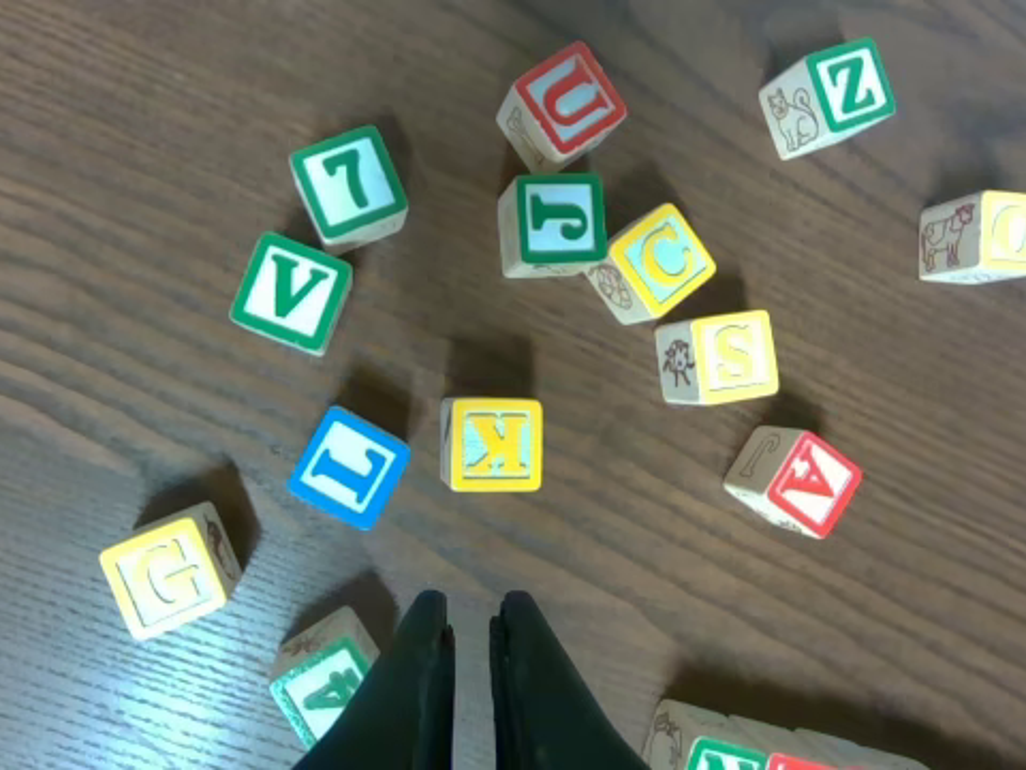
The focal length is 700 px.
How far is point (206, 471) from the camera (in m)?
0.242
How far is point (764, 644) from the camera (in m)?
0.275
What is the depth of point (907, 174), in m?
0.285
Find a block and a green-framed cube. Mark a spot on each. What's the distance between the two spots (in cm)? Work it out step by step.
Block: at (174, 574), depth: about 21.1 cm
Green-framed cube: at (298, 279), depth: about 21.7 cm
Offset in the image plane: about 9.8 cm
Depth offset = 21.7 - 21.1 = 0.6 cm
Distance = sqrt(offset in the image plane^2 + depth offset^2) = sqrt(9.8^2 + 0.6^2) = 9.8 cm
